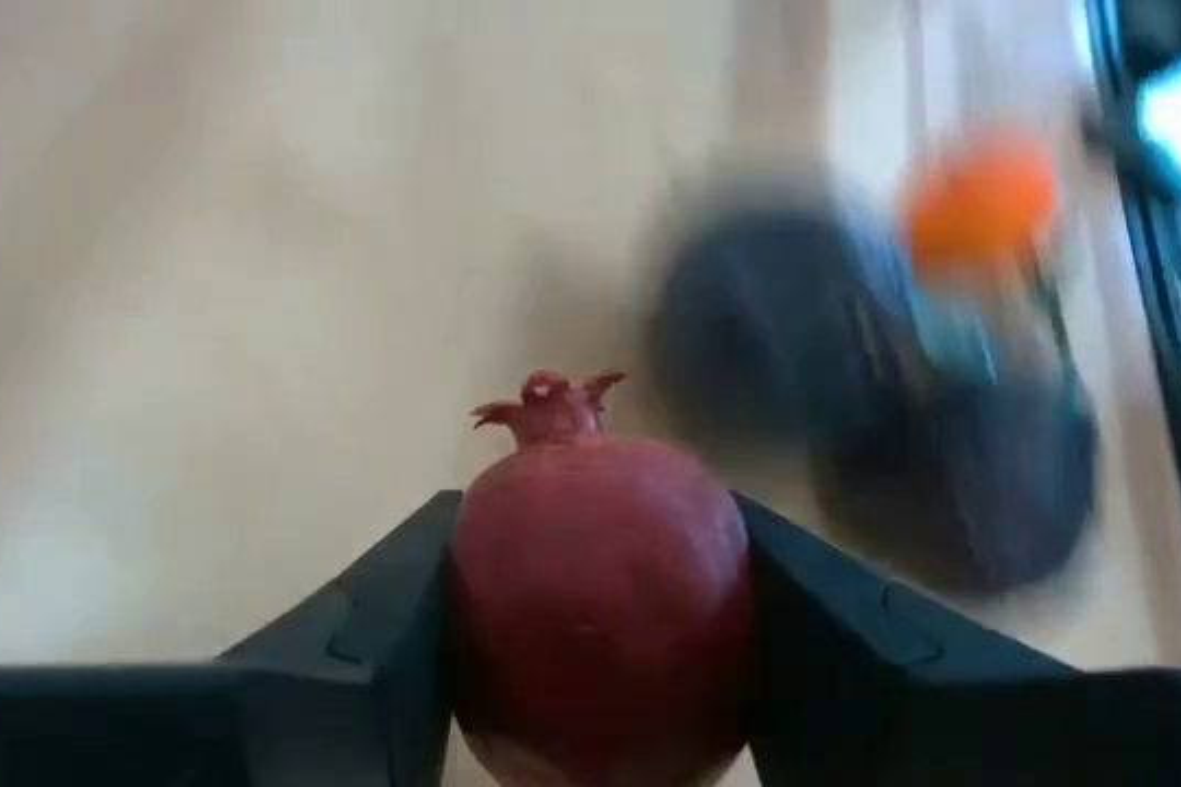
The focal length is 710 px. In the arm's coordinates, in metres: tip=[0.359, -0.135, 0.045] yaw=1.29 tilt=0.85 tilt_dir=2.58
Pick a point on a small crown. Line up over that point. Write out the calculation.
Small crown: pixel (552, 414)
Going straight down, the gripper lands at: (597, 524)
Offset right in the picture ≈ -0.013 m
Offset up in the picture ≈ 0.009 m
Picture right, in the arm's axes = (cos(yaw), sin(yaw)) = (cos(1.29), sin(1.29)) = (0.277, 0.961)
Picture up, in the arm's axes = (-sin(yaw), cos(yaw)) = (-0.961, 0.277)
Move = offset right × picture right + offset up × picture up = -0.013 × (0.277, 0.961) + 0.009 × (-0.961, 0.277) = (-0.012, -0.010) m
Target = tip + move = (0.359, -0.135) + (-0.012, -0.010) = (0.347, -0.145) m
Length of the move = √((-0.012)² + (-0.010)²) = 0.016 m
Already lined up (within 0.02 m)? 0.016 < 0.02, so yes
